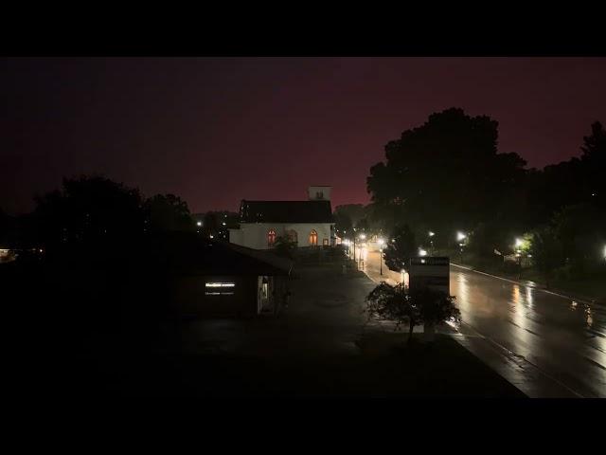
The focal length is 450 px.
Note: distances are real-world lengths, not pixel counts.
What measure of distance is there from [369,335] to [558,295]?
22.3m

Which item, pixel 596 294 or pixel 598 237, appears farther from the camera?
pixel 598 237

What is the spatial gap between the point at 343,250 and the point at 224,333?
4727 centimetres

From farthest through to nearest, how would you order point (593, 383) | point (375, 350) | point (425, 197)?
point (425, 197)
point (375, 350)
point (593, 383)

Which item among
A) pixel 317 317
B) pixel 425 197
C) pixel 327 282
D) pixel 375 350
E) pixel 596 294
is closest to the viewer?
pixel 375 350

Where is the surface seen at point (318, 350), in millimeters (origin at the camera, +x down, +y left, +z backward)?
(4619, -588, -16984)

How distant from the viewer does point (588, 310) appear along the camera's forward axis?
92.2 ft

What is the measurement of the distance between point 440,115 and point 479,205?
50.5ft

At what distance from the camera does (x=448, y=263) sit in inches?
853

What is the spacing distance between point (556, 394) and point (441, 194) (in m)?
58.1

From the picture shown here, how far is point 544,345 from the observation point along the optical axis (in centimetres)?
1919

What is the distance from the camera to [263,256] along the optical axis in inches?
1081

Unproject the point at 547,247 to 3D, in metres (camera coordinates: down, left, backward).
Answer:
(1.80, -21.63, -39.84)

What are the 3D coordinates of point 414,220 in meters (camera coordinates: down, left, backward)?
(-1.13, -17.67, -71.62)

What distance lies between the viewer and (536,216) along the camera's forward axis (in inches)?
2304

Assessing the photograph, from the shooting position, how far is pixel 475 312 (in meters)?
27.2

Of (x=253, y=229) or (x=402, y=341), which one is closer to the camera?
(x=402, y=341)

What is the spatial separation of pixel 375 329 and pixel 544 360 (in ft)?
23.3

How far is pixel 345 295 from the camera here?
3231 cm

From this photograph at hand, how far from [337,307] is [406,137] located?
5182 cm

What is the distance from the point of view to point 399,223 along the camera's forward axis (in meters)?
74.0

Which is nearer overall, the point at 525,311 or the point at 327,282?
the point at 525,311

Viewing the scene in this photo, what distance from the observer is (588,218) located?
43156 mm
